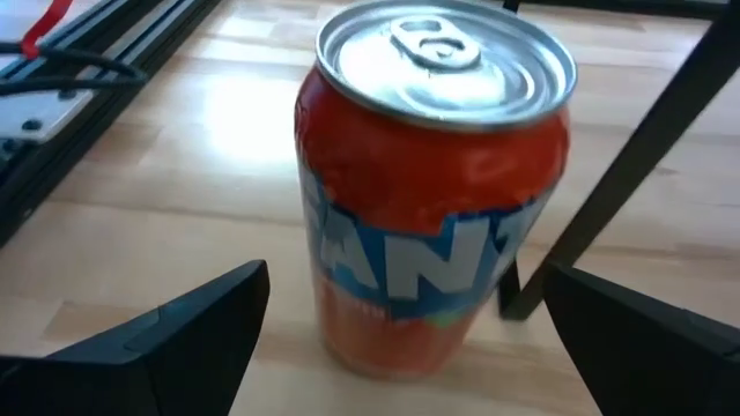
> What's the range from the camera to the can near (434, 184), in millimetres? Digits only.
74
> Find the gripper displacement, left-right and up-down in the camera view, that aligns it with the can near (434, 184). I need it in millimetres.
2 to the right, 35 up
